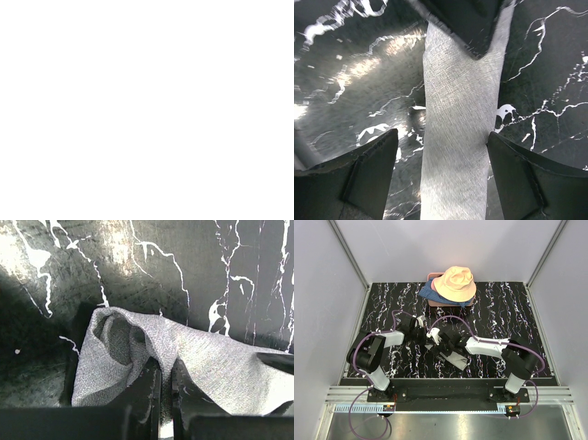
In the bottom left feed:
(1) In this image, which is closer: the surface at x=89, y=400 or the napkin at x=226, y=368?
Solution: It's the surface at x=89, y=400.
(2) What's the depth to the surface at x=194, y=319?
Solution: Its depth is about 18 centimeters.
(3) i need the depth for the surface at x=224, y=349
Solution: Somewhere near 17 centimeters.
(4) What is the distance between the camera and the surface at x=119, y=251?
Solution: It's roughly 13 centimeters from the lens.
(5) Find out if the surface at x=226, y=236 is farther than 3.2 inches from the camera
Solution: yes
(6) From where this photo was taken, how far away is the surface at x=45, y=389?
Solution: The camera is 13 centimeters from the surface at x=45, y=389.
